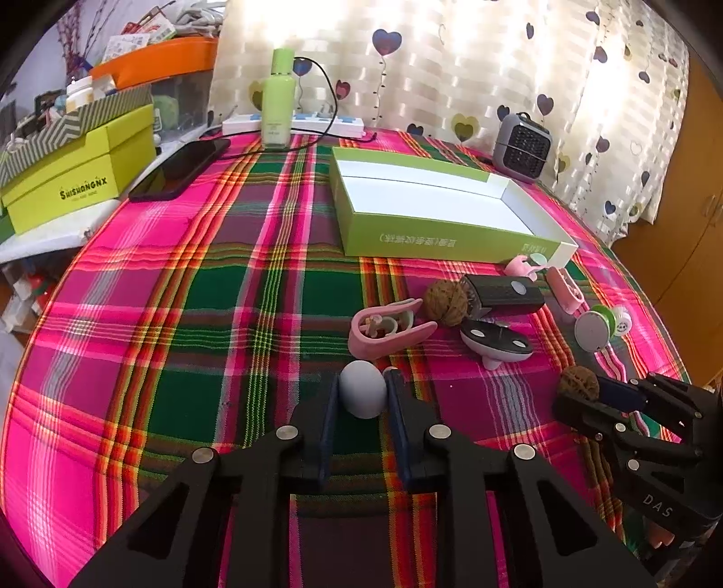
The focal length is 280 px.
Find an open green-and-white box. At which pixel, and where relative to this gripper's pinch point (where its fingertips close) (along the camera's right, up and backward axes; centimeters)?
(434, 240), offset (5.3, 8.3, -6.1)

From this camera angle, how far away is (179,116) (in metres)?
0.356

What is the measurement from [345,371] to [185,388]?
8.2cm

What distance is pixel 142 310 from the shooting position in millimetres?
136

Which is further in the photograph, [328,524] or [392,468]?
[392,468]

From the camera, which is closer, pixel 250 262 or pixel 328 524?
pixel 328 524

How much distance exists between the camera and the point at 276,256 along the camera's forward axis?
0.186m

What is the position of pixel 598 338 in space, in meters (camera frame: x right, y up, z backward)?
(0.186, -0.024, -0.159)

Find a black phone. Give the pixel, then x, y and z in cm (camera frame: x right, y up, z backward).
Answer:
[181, 170], at (-21.0, 16.1, -24.7)

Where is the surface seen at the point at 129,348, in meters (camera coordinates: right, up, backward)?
(-0.134, -0.024, -0.119)

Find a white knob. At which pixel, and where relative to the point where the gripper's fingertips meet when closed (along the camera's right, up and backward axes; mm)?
(363, 395), offset (1, -1, 20)

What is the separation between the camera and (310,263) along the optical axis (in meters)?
0.184

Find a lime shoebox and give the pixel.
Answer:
[82, 177]

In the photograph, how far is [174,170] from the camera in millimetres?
246

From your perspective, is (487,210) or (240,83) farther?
(240,83)

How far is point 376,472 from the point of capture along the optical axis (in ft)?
0.346

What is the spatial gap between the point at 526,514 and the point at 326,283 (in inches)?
6.24

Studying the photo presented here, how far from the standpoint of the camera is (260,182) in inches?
10.15

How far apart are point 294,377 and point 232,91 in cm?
63.4

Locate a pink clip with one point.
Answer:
[389,328]

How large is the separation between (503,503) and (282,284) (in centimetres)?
15.9

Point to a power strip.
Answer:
(316, 125)

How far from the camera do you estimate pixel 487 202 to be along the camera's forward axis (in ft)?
1.027
